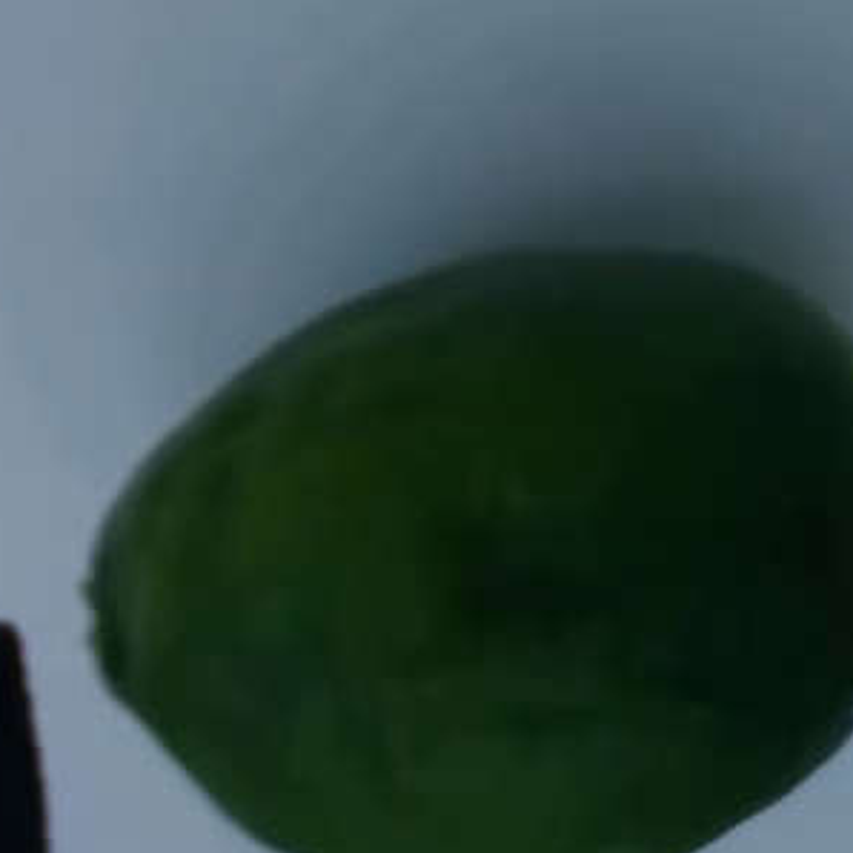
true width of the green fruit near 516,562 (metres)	0.08
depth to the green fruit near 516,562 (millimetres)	160
